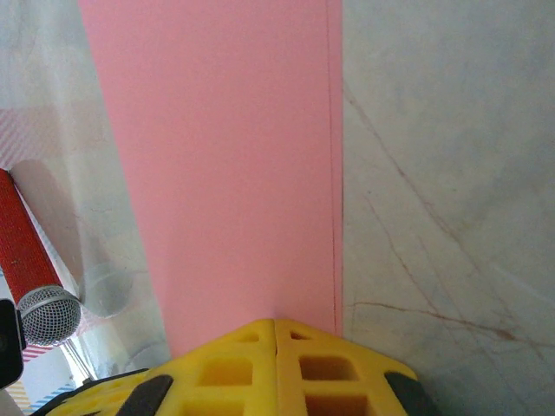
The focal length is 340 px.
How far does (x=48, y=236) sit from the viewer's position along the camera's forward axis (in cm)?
30.7

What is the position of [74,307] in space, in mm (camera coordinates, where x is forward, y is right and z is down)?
(288, -170, 84)

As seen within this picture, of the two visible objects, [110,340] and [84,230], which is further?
[110,340]

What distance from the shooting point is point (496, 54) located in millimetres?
38

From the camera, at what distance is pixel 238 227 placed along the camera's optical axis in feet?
0.280

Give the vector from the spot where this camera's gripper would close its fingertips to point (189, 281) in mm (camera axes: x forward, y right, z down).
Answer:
(24, -30, -10)

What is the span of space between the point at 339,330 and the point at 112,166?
0.108m

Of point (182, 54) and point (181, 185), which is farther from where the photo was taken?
point (181, 185)

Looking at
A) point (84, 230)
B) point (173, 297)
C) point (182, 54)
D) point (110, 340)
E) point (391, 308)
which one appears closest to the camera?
point (391, 308)

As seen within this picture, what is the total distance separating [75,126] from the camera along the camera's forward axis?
14.7 centimetres

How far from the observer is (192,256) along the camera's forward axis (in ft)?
0.357

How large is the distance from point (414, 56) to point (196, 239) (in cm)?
7.9

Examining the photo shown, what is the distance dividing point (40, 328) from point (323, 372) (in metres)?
0.290

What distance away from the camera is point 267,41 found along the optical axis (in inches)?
2.37

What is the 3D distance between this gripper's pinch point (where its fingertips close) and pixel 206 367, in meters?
0.029

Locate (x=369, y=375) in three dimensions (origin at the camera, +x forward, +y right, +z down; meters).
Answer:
(0.062, 0.018, 0.030)

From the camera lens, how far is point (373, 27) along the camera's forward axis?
0.044 m

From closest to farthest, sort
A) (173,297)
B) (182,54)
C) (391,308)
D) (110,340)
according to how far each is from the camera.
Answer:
(391,308), (182,54), (173,297), (110,340)

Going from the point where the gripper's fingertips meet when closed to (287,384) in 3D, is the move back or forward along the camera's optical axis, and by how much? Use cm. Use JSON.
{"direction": "back", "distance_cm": 3.3}

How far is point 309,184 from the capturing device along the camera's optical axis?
6.4 centimetres

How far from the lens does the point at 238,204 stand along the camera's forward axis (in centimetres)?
8.2

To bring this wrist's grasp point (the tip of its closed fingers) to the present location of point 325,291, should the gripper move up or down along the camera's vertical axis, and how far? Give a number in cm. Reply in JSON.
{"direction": "up", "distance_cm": 1.8}

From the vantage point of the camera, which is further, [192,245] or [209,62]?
[192,245]

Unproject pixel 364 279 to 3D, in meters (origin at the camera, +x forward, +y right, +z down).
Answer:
(0.060, 0.016, 0.012)

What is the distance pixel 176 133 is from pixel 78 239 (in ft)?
0.549

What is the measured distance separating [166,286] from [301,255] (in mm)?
82
